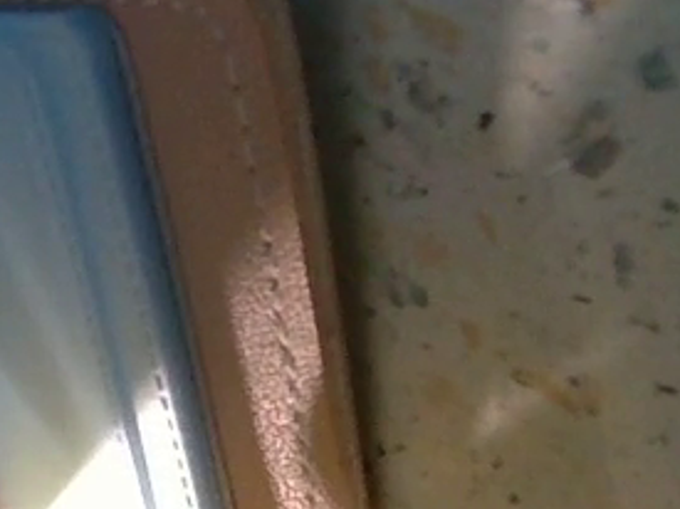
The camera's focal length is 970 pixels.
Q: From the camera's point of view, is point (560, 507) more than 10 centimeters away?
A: nope
